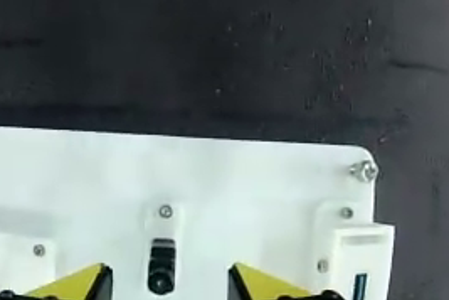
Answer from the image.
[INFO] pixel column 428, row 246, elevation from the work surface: 0 millimetres
